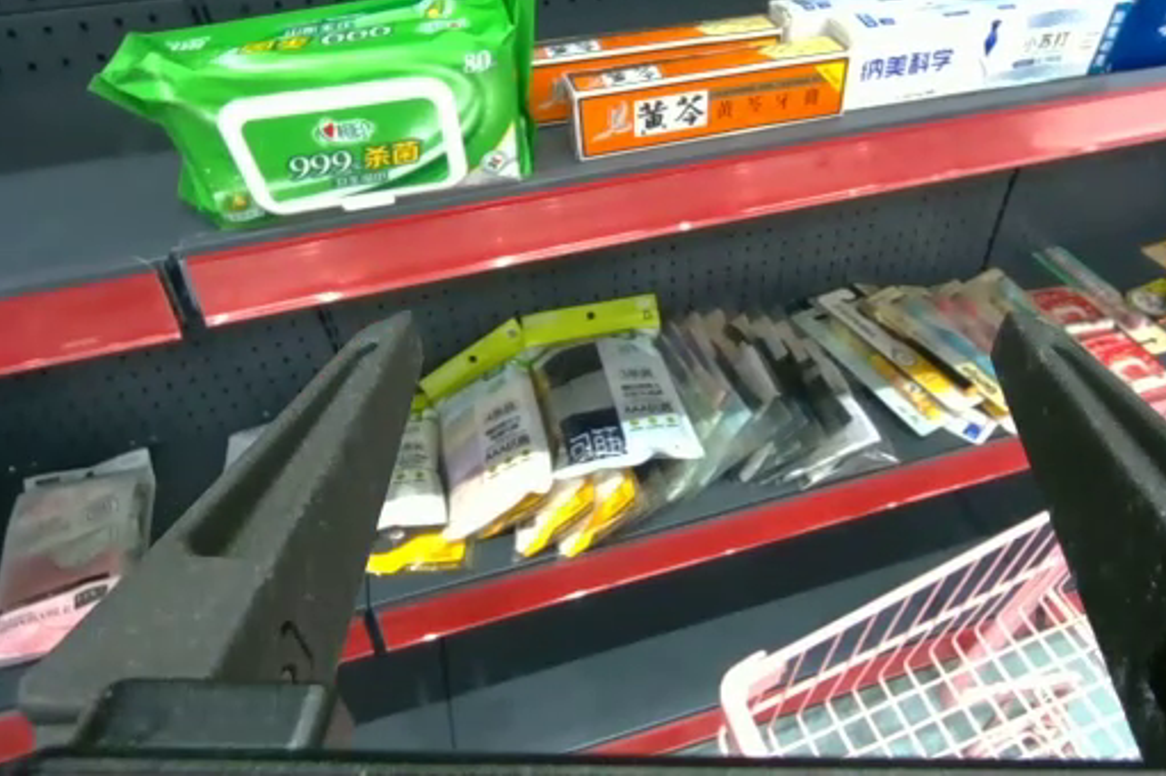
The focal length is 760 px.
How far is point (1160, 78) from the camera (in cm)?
54.8
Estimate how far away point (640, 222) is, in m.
0.469
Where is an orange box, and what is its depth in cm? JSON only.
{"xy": [656, 103], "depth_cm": 46.1}
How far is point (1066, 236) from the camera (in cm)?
104.3
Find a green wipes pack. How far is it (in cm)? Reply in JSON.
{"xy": [336, 106], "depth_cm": 37.5}
